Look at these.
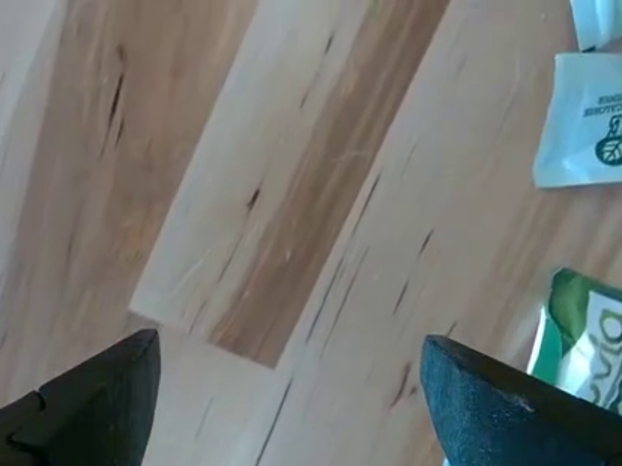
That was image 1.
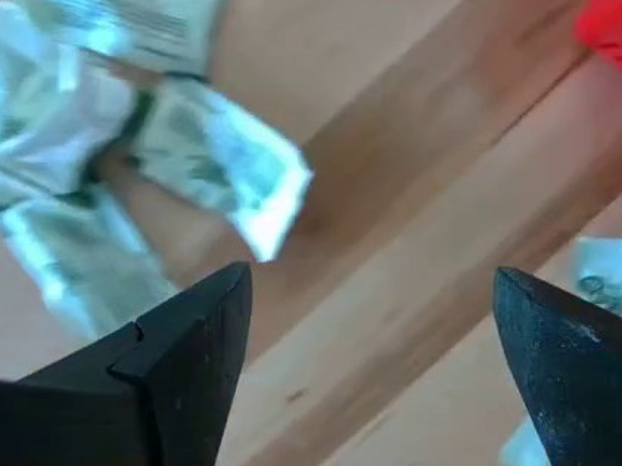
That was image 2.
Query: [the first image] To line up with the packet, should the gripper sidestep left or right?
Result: right
